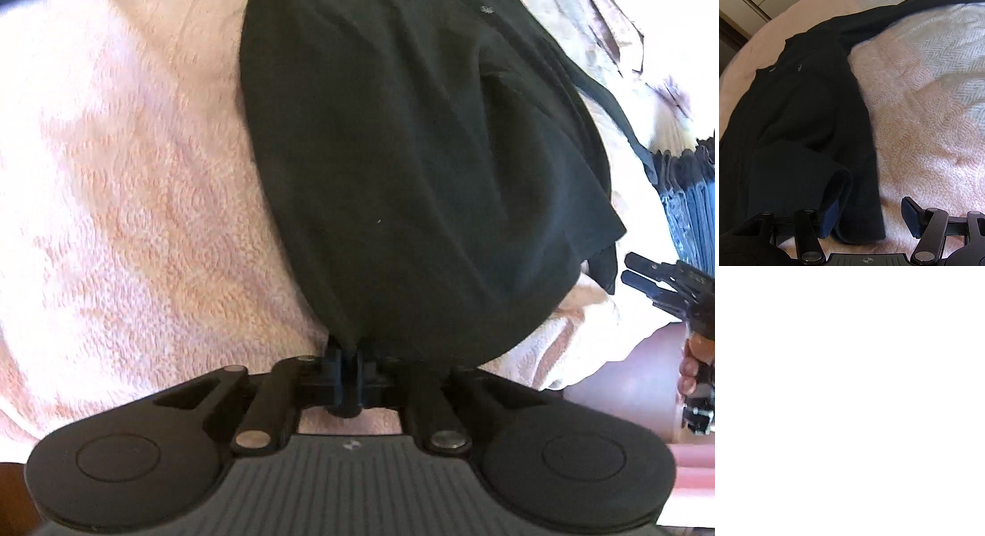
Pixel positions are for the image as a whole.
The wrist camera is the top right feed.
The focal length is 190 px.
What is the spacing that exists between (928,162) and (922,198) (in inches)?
1.53

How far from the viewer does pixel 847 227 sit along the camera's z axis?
180 millimetres

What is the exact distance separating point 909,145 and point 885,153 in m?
0.031

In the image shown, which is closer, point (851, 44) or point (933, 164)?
point (933, 164)

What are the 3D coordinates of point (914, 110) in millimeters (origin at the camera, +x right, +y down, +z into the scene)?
(78, -30, 230)

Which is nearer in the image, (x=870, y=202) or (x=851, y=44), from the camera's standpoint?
(x=870, y=202)

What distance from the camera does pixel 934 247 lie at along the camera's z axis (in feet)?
0.180

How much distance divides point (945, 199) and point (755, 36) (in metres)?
1.414

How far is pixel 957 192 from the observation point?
15.8 cm

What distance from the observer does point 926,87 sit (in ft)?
0.781

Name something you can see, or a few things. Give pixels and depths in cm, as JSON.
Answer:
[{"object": "bedspread", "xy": [958, 104], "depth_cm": 20.3}]

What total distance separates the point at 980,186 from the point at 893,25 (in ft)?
1.176

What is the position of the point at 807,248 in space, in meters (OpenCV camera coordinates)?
(-0.017, 0.041, 0.059)

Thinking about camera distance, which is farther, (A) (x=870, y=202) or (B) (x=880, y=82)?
(B) (x=880, y=82)

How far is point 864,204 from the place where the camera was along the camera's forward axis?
0.640 ft

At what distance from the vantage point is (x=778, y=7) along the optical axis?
1.604 meters

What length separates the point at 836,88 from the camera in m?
0.315

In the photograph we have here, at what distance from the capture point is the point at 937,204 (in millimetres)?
163
